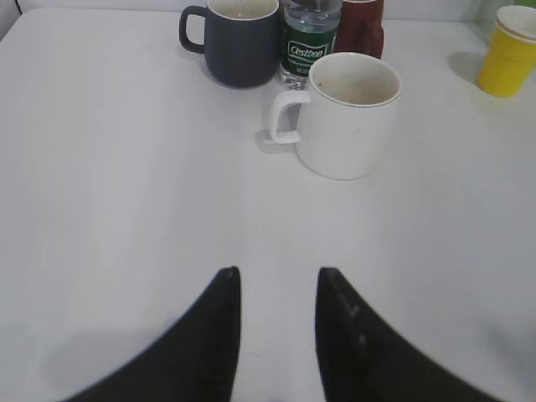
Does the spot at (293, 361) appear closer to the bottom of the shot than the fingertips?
Yes.

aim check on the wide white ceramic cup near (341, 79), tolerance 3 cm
No

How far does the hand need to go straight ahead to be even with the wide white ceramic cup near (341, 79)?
The wide white ceramic cup near (341, 79) is 31.3 cm ahead.

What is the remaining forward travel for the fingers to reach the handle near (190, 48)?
Still 42.0 cm.

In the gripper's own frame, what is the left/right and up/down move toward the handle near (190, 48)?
To center the handle near (190, 48) on the tool axis, the gripper moves 9.8 cm to the left and 5.0 cm up.

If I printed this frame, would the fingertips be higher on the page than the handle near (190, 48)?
No.

